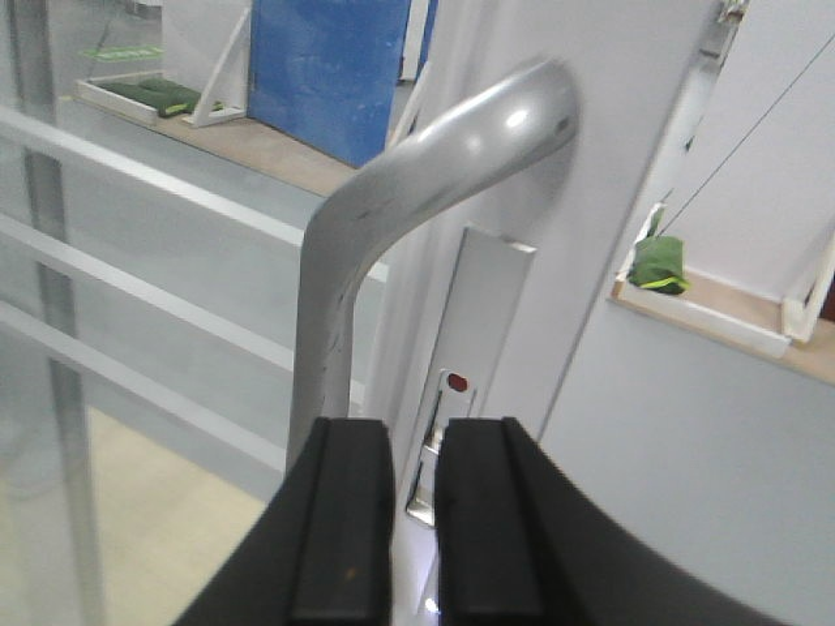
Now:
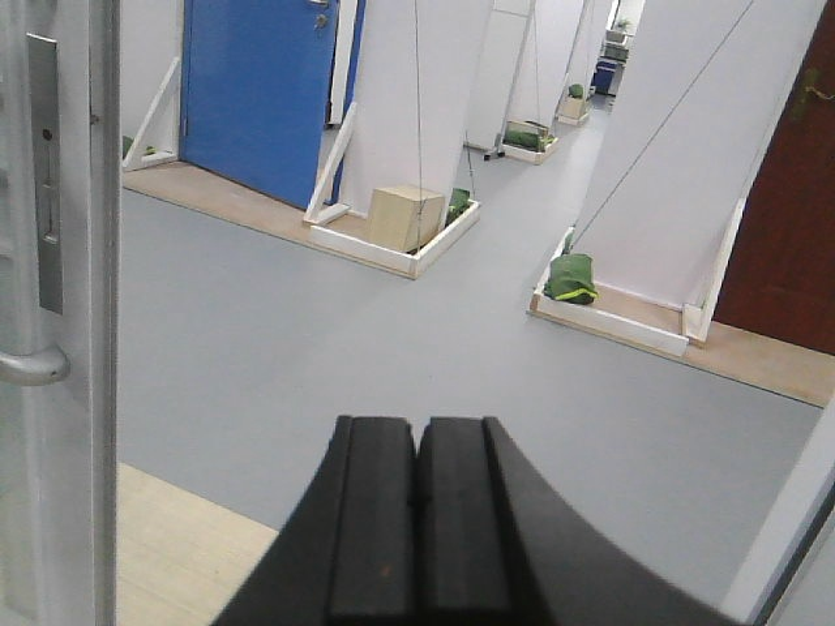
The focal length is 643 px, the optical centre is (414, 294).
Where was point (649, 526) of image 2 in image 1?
[743, 562]
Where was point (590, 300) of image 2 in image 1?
[679, 291]
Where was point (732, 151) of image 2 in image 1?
out of view
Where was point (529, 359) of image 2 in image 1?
[607, 353]
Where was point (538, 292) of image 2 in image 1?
[621, 278]
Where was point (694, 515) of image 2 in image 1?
[797, 552]
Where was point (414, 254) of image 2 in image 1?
hidden
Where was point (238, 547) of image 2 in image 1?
hidden
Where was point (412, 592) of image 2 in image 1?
on the gripper
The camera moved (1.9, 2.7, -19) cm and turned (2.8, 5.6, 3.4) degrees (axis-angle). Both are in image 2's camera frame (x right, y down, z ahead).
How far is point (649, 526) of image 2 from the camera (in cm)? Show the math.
Same point in image 1: (743, 562)
Lens distortion: small
Without the rotation = (743, 562) rotated by (-2.8, -5.6, -3.4) degrees = (689, 569)
Parallax in y = 569 - 526 = 43 px
Pixels from centre = 569 - 294 = 275 px
Depth = (focal length * move down - pixels from centre * move ahead) / parallax = (643 * 2.7 - 275 * (-19)) / 43 = (1736.1 - (-5225)) / 43 = 6961.1 / 43 = 161.9 cm
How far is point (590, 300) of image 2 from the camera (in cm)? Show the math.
Same point in image 1: (679, 291)
Lens distortion: small
Without the rotation = (679, 291) rotated by (-2.8, -5.6, -3.4) degrees = (609, 309)
Parallax in x = 609 - 590 = 19 px
Pixels from centre = 609 - 414 = 195 px
Depth = (focal length * move right - pixels from centre * move ahead) / parallax = (643 * 1.9 - 195 * (-19)) / 19 = (1221.7 - (-3705)) / 19 = 4926.7 / 19 = 259.3 cm
